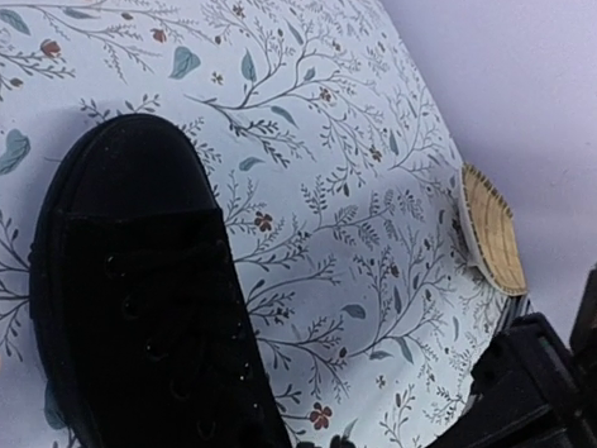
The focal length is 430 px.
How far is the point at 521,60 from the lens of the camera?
55.1 centimetres

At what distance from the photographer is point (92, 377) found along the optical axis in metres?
0.129

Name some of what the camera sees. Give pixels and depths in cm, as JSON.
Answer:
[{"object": "shoe", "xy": [151, 347], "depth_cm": 14.2}, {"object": "mat", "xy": [492, 230], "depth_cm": 54.9}]

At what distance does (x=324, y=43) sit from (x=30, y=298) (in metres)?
0.357

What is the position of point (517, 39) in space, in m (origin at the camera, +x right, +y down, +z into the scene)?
(0.321, -0.277, 0.545)

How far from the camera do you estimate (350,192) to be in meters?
0.345

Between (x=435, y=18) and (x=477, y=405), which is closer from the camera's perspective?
(x=477, y=405)

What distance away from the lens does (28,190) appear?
0.163 m

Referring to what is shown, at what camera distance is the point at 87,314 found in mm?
135

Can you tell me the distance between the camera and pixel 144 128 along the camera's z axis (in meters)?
0.167

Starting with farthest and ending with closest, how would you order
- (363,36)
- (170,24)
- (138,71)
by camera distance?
(363,36), (170,24), (138,71)

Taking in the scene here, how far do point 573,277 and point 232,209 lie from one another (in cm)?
62.3

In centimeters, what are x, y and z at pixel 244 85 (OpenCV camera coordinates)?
(-3.9, -9.8, 29.4)

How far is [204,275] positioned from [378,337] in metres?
0.185

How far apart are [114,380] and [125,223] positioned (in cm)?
5.7

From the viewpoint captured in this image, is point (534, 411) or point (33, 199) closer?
point (534, 411)

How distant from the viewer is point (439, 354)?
1.203ft

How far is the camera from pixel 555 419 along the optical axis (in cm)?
12.6
